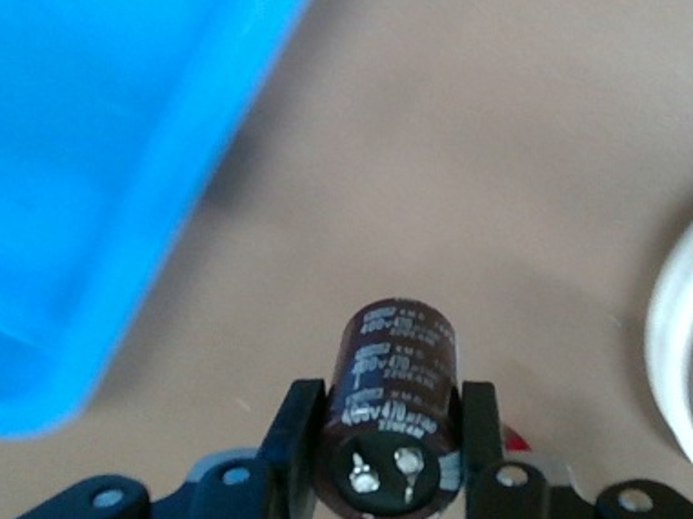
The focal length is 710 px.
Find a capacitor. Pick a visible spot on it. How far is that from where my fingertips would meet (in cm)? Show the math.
Where the fingertips would meet: pixel (390, 447), depth ~ 16.4 cm
Capacitor: pixel (390, 437), depth ~ 13.2 cm
Forward = object depth - fingertip depth = 13.2 - 16.4 = -3.2 cm
Right of the fingertips ~ 0.2 cm
Down from the fingertips ~ -1.4 cm
Distance = sqrt(forward**2 + right**2 + down**2) = sqrt((-3.2)**2 + 0.2**2 + (-1.4)**2) = 3.5 cm
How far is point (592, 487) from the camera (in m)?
0.317
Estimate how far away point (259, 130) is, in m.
0.267
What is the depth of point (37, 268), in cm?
28.0
